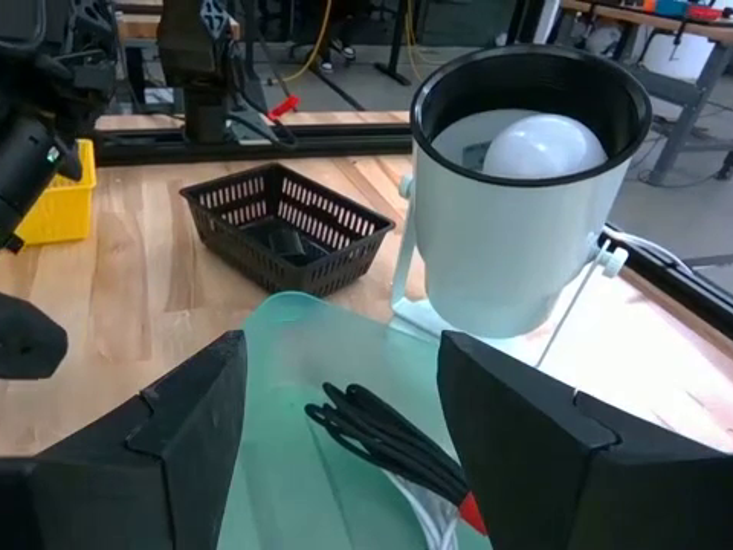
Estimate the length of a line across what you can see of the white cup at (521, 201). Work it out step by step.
Real size ≈ 17.3 cm
Edge pixels: (508, 337), (537, 44)
Apparent size = √((537 - 508)² + (337 - 44)²) = 294 px
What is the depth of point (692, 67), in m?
2.743
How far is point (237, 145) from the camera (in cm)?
61.6
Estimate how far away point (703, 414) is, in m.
0.333
